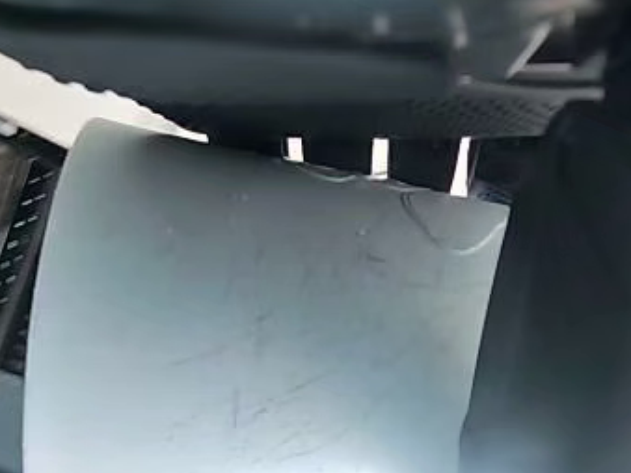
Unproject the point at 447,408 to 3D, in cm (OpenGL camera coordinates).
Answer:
(2.0, -2.6, -8.0)

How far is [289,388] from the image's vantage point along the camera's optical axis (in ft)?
0.27

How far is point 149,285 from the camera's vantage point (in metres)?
0.08

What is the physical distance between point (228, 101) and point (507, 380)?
0.05m

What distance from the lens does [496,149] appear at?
4.07 inches

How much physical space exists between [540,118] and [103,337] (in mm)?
68

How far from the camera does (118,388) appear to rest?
8.2cm

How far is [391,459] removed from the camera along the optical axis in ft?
0.26

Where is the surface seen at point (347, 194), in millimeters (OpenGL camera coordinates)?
(5, 7, -89)

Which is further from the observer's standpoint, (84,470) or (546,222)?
(84,470)

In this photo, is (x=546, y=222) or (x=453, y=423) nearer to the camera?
(x=546, y=222)

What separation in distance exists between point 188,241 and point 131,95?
0.02 metres

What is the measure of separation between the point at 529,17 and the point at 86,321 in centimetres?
6.9

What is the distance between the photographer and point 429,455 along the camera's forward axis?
0.08 metres

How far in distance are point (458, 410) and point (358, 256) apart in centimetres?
2.8

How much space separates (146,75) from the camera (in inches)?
2.73

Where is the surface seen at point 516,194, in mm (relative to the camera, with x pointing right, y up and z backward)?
(22, 5, -60)

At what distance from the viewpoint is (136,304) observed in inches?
3.28

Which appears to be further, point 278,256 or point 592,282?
point 278,256

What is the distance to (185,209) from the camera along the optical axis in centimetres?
8.7
